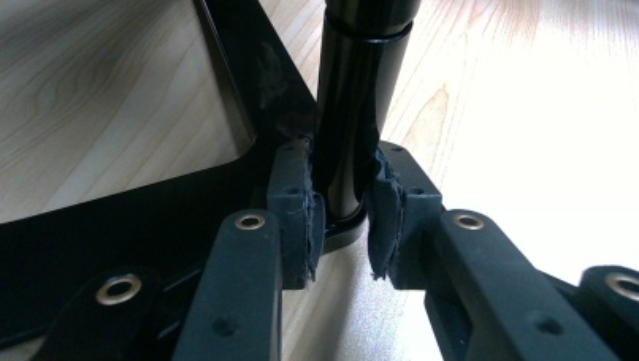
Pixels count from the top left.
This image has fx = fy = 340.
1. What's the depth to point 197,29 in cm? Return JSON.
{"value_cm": 18.1}
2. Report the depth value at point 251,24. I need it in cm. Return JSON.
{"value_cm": 17.0}
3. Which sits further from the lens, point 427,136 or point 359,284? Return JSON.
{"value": "point 427,136"}
